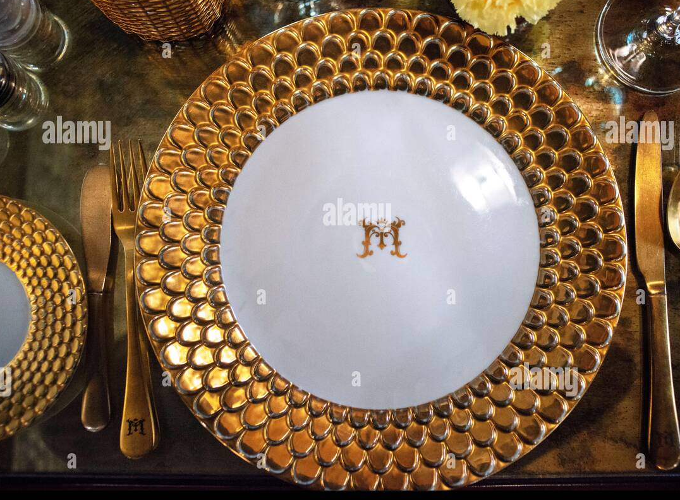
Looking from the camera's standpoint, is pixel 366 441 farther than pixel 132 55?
No

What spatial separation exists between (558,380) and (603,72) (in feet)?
0.93

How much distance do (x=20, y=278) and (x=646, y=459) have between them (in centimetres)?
55

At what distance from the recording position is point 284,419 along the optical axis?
38cm

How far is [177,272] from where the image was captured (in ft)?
1.28

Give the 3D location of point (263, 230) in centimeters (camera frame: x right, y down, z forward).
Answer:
(-6, -2, 40)

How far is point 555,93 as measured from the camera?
391mm

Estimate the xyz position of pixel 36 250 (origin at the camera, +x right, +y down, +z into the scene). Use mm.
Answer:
(-257, 0, 419)

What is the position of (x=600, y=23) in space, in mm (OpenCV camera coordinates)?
(240, -209, 434)

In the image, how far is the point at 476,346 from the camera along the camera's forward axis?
0.38m

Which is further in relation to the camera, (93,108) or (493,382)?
(93,108)

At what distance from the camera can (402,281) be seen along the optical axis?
39 centimetres

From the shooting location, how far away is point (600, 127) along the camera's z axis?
16.8 inches

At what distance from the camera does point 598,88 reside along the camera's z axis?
434mm

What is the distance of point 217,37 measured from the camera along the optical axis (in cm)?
45

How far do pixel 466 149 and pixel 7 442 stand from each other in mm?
460

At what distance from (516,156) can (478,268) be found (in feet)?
0.33

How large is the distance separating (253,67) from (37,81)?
221 mm

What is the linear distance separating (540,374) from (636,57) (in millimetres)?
301

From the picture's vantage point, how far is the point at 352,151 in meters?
0.40

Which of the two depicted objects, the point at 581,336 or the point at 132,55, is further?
the point at 132,55
